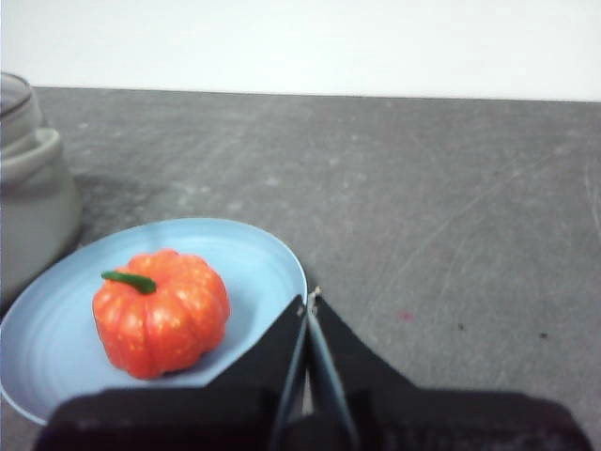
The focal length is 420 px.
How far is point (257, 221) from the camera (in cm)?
41.3
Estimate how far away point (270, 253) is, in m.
0.344
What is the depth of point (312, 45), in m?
0.712
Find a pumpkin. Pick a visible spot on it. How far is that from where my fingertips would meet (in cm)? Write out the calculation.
Where the fingertips would meet: pixel (307, 305), depth ≈ 13.4 cm
Pumpkin: pixel (161, 311), depth ≈ 24.0 cm
Forward = object depth - fingertip depth = 24.0 - 13.4 = 10.6 cm
Right of the fingertips ≈ -8.3 cm
Down from the fingertips ≈ 2.3 cm
Straight-line distance = sqrt(forward^2 + right^2 + down^2) = sqrt(10.6^2 + (-8.3)^2 + 2.3^2) = 13.7 cm
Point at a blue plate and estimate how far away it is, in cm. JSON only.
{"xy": [273, 259], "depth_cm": 34.0}
